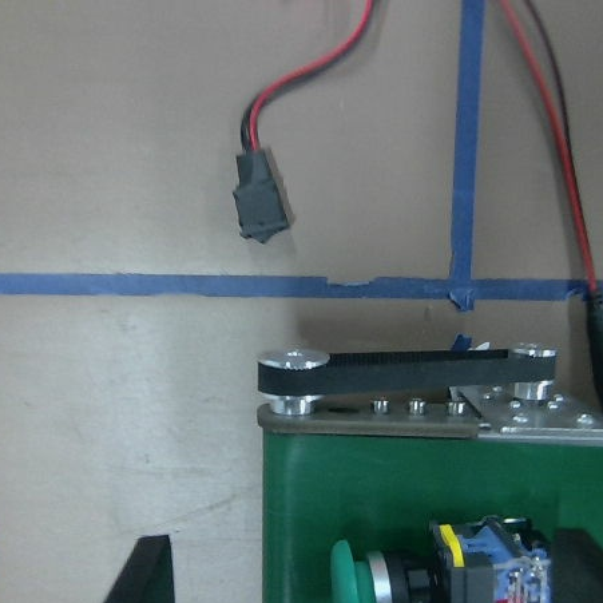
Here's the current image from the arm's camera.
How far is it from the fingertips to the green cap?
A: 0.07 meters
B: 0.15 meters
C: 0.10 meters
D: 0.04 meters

A

